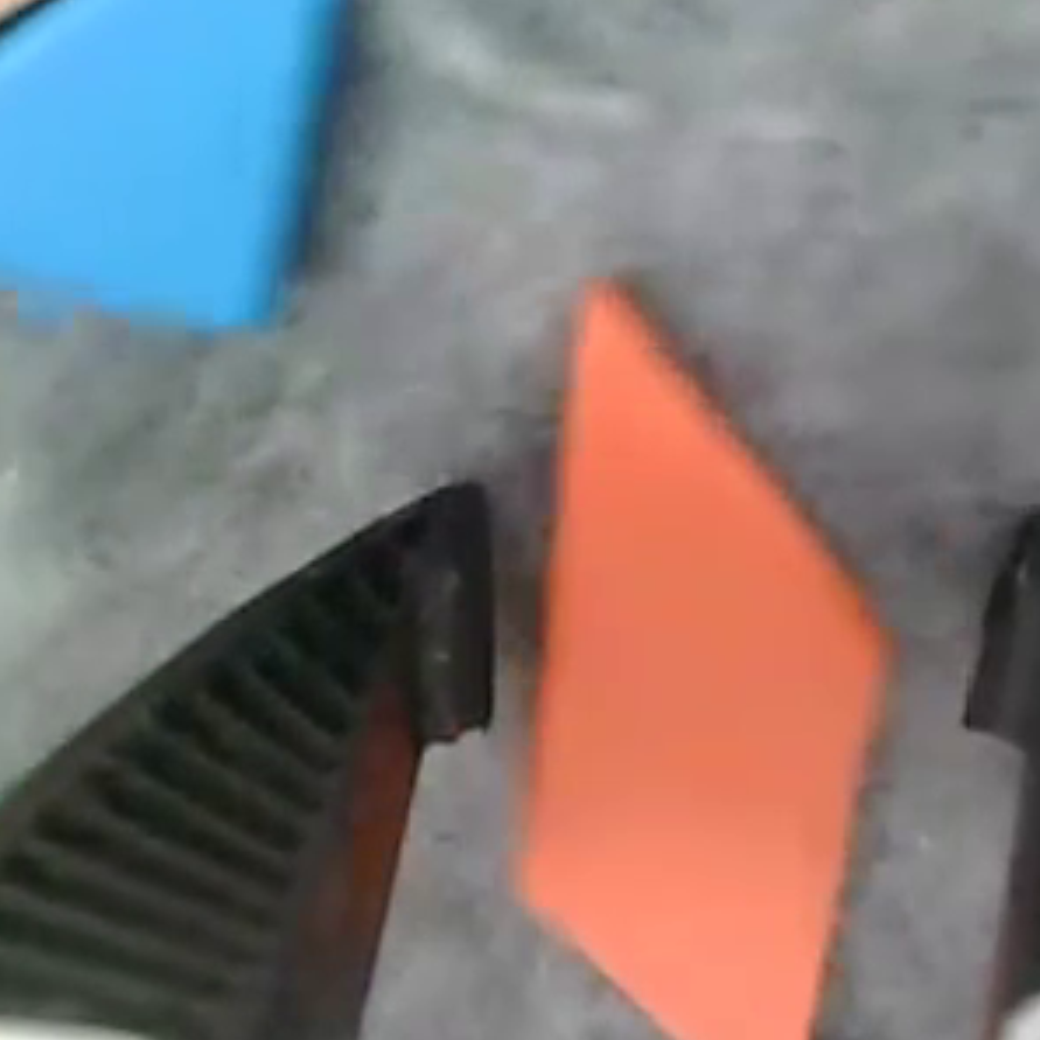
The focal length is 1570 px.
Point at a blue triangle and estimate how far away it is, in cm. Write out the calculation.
Location: (106, 134)
Edge pixels: (30, 8), (238, 324)
Span in pixels = sqrt((238 - 30)**2 + (324 - 8)**2) = 378 px
Real span ~ 2.4 cm
Depth = focal length * real span / span in pixels = 1570 * 2.4 / 378 = 10.0 cm
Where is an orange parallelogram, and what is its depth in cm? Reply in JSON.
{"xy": [695, 695], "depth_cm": 12.1}
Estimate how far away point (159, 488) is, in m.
0.12
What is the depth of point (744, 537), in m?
0.12
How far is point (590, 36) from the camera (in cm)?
10.8
